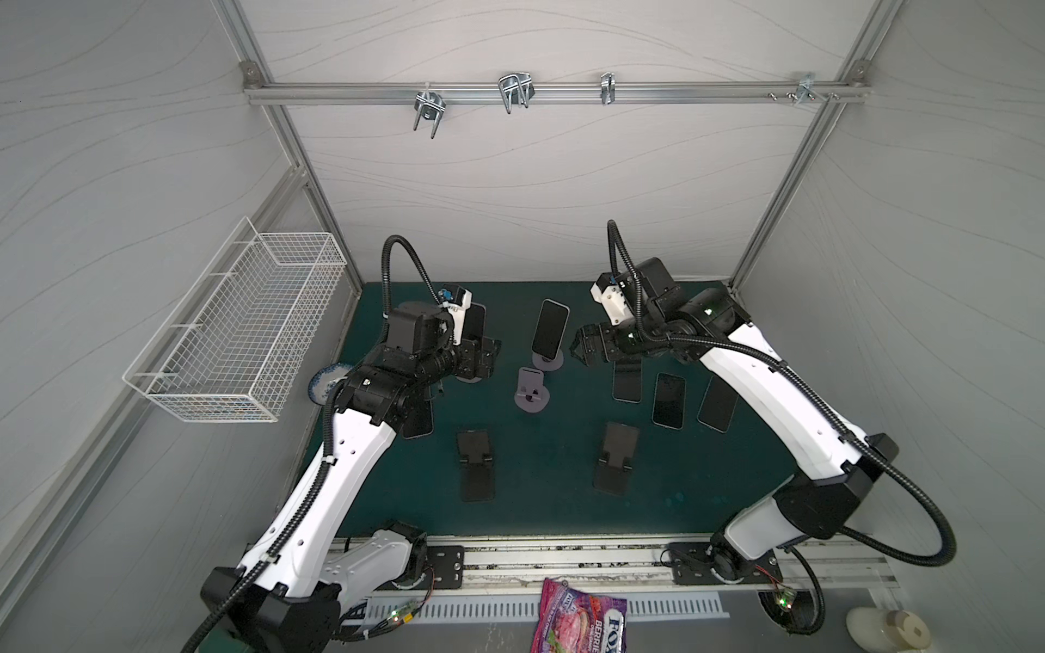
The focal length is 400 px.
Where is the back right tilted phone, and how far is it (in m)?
(668, 409), 0.956 m
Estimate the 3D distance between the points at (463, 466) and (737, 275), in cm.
98.8
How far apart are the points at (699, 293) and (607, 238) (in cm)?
14.8
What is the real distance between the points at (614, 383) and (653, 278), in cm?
52.2
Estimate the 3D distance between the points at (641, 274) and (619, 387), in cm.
52.6
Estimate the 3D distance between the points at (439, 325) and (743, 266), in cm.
102.5
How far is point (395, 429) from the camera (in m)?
0.491
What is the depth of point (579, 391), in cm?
99.9
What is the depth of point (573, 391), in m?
0.999
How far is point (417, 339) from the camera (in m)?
0.518
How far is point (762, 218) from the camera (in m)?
1.101
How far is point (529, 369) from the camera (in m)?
0.913
